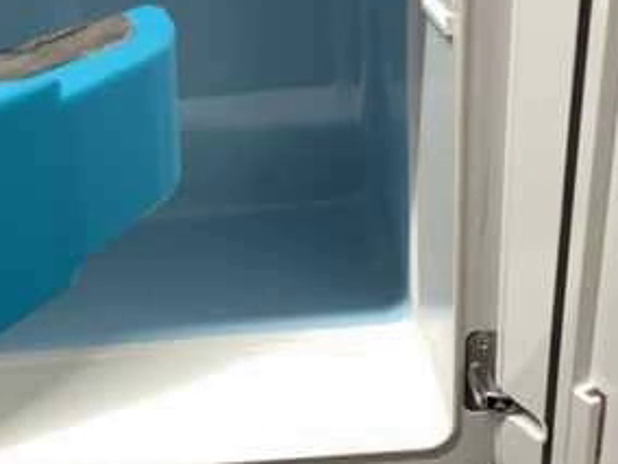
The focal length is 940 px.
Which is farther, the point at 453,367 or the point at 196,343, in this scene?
the point at 196,343

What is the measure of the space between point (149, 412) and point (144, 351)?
0.138ft

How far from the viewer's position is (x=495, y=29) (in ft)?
0.966

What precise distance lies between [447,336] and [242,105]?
20.9 cm

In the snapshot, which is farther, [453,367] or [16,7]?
[16,7]

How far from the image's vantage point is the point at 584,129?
26.9 cm

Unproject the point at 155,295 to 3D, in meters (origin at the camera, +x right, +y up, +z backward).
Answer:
(-0.076, -0.031, -0.468)

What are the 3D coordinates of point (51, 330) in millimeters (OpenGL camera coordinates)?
(-123, -47, -445)

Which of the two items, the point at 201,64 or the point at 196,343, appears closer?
the point at 196,343

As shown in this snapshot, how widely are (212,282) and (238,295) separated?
1.9cm

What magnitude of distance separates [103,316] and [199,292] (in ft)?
0.159

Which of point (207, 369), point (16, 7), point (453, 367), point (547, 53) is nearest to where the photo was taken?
point (547, 53)

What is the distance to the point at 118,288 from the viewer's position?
475mm

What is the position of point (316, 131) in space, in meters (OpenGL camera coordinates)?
(0.004, 0.055, -0.521)

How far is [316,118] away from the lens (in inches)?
20.40

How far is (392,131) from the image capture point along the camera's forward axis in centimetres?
44.5

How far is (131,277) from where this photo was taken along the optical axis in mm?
482

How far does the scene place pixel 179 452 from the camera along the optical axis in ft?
1.216

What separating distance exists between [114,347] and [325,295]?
0.340ft

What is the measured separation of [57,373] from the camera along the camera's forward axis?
0.419 metres

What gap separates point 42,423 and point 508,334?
19.5 cm

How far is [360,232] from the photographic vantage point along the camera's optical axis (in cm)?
50.8

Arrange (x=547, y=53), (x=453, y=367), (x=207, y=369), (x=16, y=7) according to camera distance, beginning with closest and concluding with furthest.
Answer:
1. (x=547, y=53)
2. (x=453, y=367)
3. (x=207, y=369)
4. (x=16, y=7)
